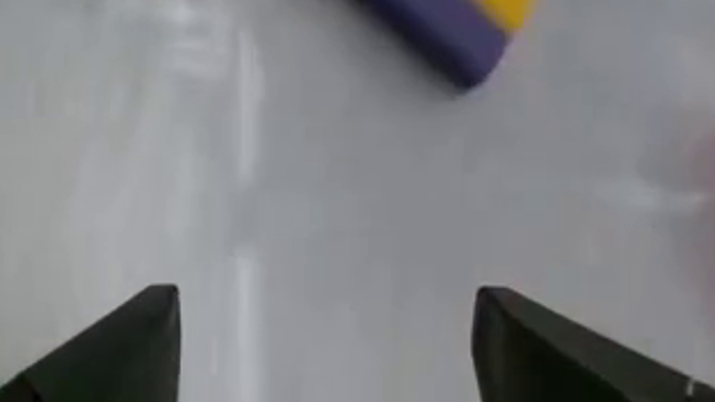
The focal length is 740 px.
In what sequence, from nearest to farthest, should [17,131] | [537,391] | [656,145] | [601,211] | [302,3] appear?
[537,391], [17,131], [302,3], [601,211], [656,145]

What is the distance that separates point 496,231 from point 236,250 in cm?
9.5

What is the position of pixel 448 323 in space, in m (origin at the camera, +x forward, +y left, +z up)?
(0.239, -0.028, -0.038)

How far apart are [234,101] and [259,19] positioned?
0.105ft

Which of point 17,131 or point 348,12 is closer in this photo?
point 17,131

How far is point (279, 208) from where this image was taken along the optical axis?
0.222 m

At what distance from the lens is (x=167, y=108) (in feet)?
0.699

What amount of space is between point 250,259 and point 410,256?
0.179 feet

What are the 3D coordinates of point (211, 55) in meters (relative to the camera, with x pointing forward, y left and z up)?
(0.226, 0.045, 0.045)

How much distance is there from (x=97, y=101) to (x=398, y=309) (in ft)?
0.359

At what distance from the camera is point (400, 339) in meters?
0.229

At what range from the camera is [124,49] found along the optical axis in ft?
0.694

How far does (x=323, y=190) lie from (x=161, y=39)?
0.067 m

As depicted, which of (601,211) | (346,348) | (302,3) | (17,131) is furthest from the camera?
(601,211)

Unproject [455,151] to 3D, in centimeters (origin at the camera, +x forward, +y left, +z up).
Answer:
(26.2, -3.2, 1.7)

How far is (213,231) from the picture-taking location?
0.209m

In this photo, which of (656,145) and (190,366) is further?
(656,145)

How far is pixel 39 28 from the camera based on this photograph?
0.657ft

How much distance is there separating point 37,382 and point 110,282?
0.124 meters

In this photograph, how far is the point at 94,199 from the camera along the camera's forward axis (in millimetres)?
194

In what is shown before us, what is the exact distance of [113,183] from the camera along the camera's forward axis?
0.198m

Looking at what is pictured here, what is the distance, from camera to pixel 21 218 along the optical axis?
0.183m
